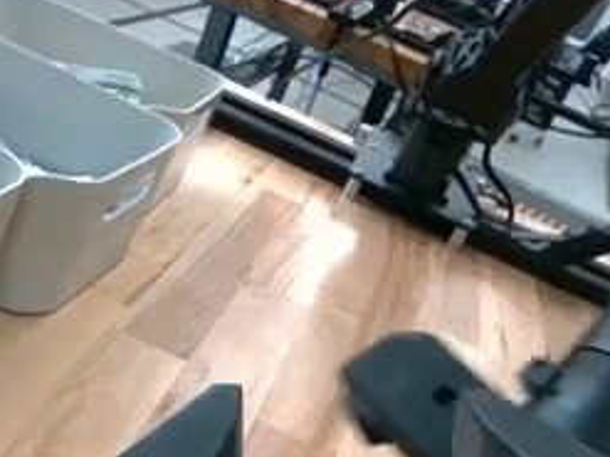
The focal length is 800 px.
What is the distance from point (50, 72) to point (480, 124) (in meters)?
0.385

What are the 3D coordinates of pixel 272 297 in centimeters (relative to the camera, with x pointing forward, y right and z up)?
(51.6, -2.1, -4.5)

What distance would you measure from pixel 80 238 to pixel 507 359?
32.2 centimetres

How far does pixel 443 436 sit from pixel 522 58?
510 mm

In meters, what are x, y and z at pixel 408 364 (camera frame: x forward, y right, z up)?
(0.204, 0.026, -0.035)

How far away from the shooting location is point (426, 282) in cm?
64.0

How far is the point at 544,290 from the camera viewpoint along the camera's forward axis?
2.402 ft

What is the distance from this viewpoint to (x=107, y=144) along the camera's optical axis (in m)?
0.495

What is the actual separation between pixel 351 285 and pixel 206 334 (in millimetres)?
163

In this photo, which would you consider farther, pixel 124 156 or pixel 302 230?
pixel 302 230

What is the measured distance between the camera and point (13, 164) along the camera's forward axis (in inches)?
13.67

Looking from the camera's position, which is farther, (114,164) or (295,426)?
(114,164)

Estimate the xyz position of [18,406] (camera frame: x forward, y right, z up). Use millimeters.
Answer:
(330, -122, -75)

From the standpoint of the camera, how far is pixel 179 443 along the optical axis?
84 mm

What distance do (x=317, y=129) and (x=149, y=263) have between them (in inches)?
14.64

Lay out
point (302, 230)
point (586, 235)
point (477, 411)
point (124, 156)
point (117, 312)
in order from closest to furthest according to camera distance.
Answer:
point (477, 411)
point (117, 312)
point (124, 156)
point (302, 230)
point (586, 235)

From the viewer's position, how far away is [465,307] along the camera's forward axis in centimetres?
62.4

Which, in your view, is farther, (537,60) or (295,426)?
(537,60)

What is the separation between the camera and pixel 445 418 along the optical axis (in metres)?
0.191

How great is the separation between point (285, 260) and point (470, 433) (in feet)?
1.573

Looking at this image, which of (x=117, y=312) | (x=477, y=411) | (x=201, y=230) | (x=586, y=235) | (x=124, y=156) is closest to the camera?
(x=477, y=411)

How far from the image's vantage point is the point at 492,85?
68.1 cm

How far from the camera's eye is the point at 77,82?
49.2cm
